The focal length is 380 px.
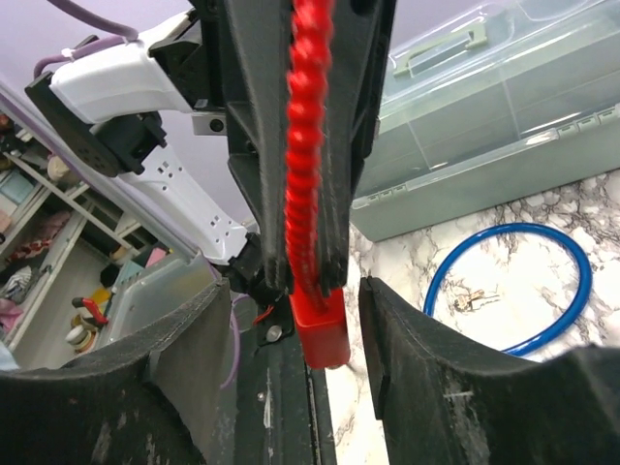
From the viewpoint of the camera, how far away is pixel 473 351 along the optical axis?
2.89 inches

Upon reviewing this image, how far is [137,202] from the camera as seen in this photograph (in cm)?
81.6

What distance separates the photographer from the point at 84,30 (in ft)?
2.17

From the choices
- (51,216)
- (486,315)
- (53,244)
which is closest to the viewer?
(486,315)

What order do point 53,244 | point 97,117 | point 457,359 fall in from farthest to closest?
point 53,244 → point 97,117 → point 457,359

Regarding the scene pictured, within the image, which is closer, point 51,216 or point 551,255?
point 551,255

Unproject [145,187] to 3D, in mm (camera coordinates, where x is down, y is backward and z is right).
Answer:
(-60, -471, -208)

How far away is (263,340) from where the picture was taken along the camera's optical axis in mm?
630

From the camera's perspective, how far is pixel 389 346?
0.282 ft

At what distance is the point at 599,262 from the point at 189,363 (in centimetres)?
48.8

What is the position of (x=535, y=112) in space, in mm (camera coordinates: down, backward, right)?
(-141, -431, 255)

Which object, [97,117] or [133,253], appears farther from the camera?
[133,253]

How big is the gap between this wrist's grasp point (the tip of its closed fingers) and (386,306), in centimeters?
5.1

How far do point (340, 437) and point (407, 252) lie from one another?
0.28 metres

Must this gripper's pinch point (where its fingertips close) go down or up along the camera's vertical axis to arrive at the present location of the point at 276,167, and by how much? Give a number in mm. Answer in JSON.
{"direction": "up", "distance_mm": 37}

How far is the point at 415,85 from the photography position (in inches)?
18.29

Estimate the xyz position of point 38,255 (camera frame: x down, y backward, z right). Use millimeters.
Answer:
(133, -2493, -1825)

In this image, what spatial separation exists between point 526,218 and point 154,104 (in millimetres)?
475

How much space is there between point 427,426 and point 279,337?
57.2cm

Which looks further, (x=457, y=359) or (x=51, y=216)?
(x=51, y=216)

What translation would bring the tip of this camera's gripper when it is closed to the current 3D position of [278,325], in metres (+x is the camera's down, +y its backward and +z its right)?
(0.130, -0.482, -0.051)

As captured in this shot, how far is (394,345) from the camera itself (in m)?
0.08

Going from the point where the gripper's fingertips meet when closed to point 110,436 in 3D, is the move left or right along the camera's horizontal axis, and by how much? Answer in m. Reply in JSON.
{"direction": "left", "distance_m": 0.026}

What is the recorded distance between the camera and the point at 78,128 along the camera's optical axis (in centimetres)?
39.3

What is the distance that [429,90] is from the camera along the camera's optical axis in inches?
17.54

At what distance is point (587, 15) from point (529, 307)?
0.31m

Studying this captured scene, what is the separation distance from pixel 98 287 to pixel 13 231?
0.79 meters
